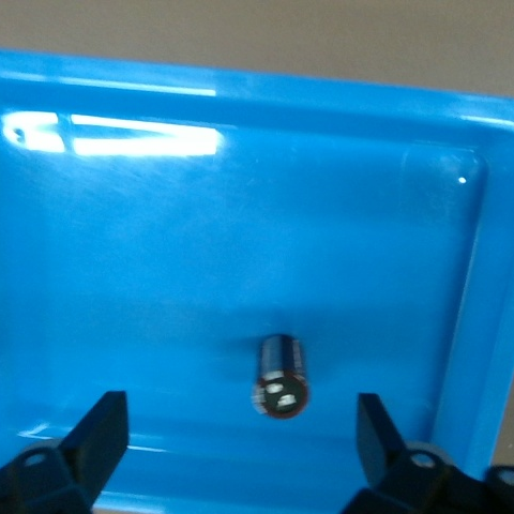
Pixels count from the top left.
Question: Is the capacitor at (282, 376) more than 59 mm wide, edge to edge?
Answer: no

